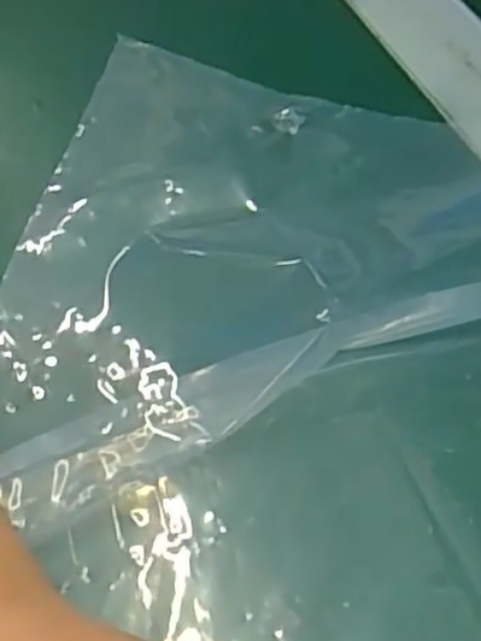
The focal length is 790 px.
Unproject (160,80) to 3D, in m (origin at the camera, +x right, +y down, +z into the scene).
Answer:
(-0.038, -0.116, 0.389)

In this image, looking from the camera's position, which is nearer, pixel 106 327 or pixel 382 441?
pixel 382 441

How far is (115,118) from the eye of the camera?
14.80 inches

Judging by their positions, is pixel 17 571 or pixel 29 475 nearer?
pixel 17 571

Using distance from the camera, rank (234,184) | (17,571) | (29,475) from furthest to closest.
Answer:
(234,184) → (29,475) → (17,571)

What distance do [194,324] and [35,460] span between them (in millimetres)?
75

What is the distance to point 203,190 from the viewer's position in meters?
0.342

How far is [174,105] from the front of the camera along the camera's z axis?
37.7 centimetres

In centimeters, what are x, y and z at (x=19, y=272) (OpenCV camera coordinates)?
(-8.9, -1.9, 31.9)

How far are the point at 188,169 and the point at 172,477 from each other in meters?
0.146

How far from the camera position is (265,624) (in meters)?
0.242

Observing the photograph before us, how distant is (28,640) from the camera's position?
191 mm

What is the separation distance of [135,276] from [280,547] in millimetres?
125

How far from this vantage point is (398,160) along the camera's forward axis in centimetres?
32.8

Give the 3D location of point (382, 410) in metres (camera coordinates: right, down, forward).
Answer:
(0.050, 0.032, 0.278)

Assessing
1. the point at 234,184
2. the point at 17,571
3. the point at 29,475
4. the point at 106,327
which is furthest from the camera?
the point at 234,184

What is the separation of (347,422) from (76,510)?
0.098m

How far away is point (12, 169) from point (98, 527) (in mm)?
179

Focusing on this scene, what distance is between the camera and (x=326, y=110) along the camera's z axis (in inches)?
14.36

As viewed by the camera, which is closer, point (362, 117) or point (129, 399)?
point (129, 399)

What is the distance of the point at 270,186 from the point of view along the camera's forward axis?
337mm

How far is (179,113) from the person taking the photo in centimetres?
37.2

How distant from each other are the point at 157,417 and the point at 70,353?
47mm
